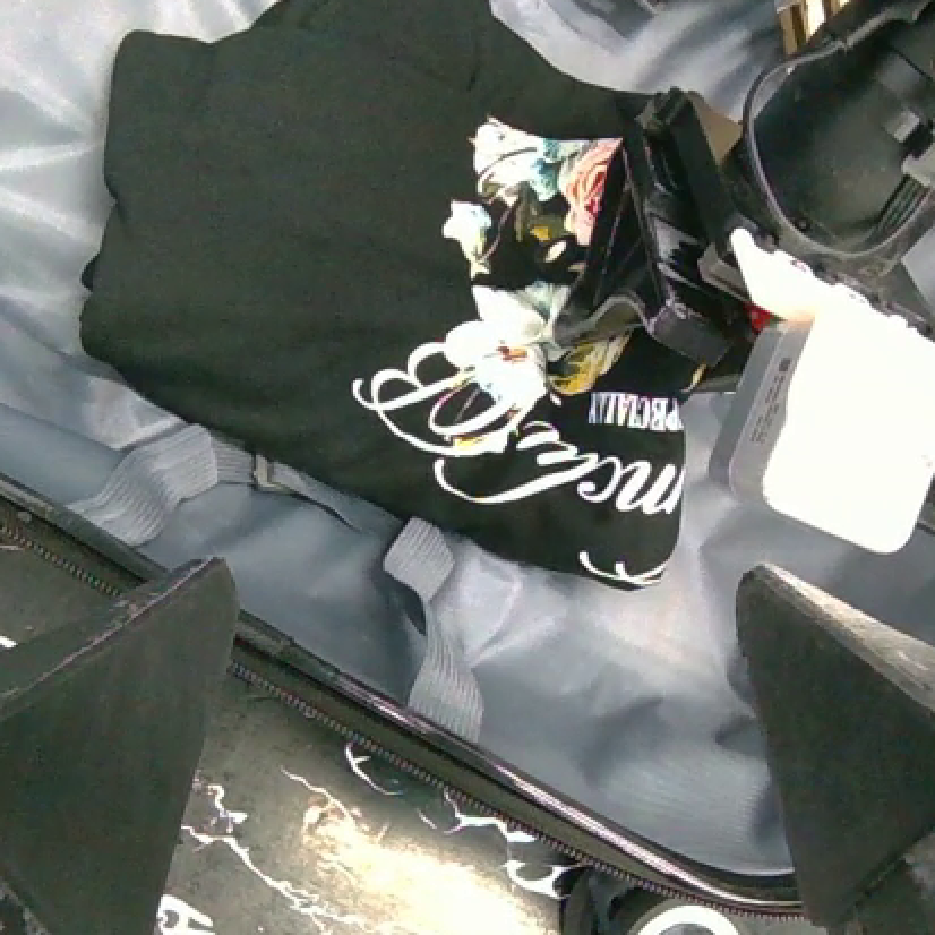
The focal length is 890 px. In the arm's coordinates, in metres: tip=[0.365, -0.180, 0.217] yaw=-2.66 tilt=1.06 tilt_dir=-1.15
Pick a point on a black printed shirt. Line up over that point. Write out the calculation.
Black printed shirt: pixel (286, 306)
Where the gripper would land: (434, 610)
Gap right in the image ≈ -0.054 m
Gap up in the image ≈ 0.105 m
Image right, in the arm's axes = (cos(yaw), sin(yaw)) = (cos(-2.66), sin(-2.66)) = (-0.886, -0.463)
Image up, in the arm's axes = (-sin(yaw), cos(yaw)) = (0.463, -0.886)
Move = gap right × image right + gap up × image up = -0.054 × (-0.886, -0.463) + 0.105 × (0.463, -0.886) = (0.096, -0.068) m
Target = tip + move = (0.365, -0.180) + (0.096, -0.068) = (0.461, -0.248) m
Distance to move = √(0.096² + (-0.068)²) = 0.118 m
Lined up already (within 0.02 m)? 0.118 ≥ 0.02, so no
